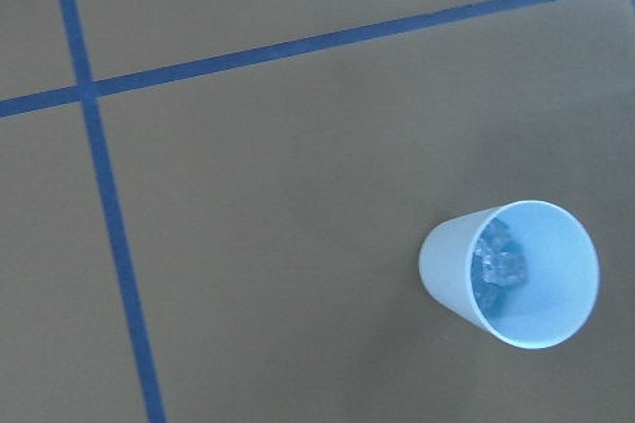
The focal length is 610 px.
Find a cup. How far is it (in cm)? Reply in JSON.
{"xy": [542, 311], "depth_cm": 34.9}
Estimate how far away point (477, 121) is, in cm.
41.9
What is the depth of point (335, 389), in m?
0.378
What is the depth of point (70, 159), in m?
0.367
